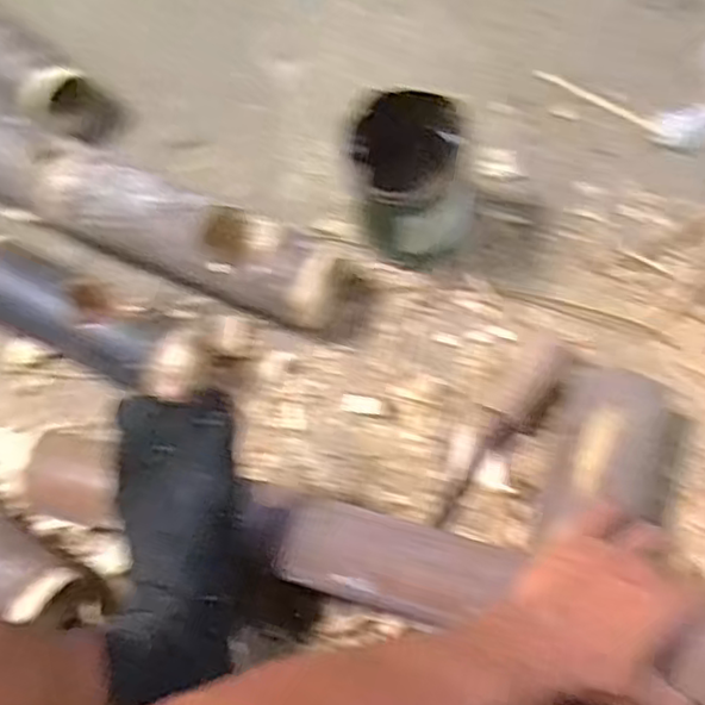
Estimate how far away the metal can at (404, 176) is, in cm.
64.0
